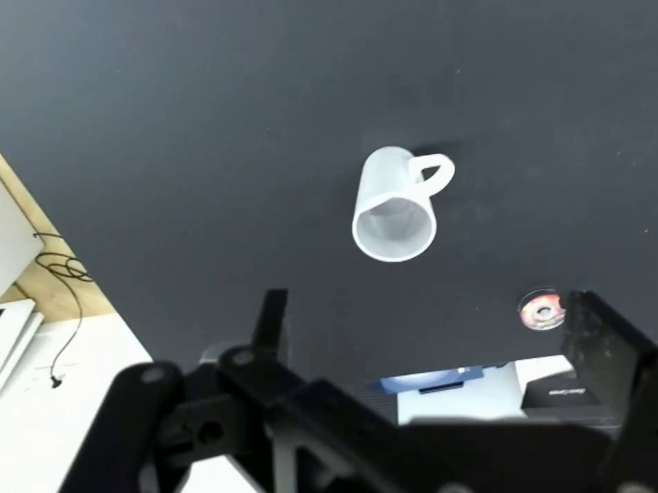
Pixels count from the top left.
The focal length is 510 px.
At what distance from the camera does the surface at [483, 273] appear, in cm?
I'd estimate 71.2 centimetres.

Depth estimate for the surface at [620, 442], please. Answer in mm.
Somewhere near 79 millimetres.

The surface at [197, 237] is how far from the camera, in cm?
It's about 71.5 centimetres away.

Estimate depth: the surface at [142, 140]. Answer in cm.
Estimated at 63.3 centimetres.

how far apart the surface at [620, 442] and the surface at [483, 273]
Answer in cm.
Best guess: 65.6 centimetres.

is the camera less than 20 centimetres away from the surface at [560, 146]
No.

